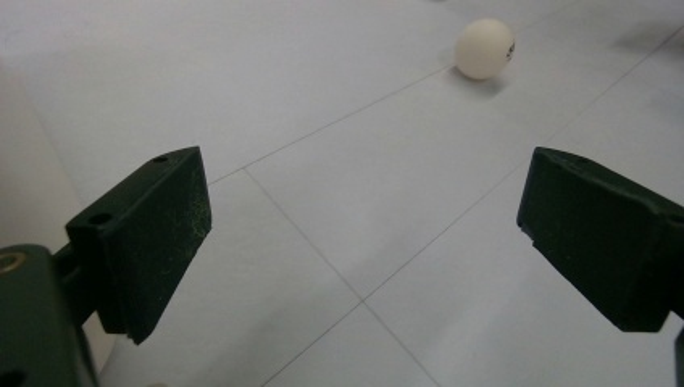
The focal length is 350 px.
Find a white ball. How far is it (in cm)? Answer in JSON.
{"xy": [486, 44], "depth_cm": 23.2}
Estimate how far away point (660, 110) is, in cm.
25.9
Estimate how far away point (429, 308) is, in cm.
14.3
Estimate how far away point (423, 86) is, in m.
0.246
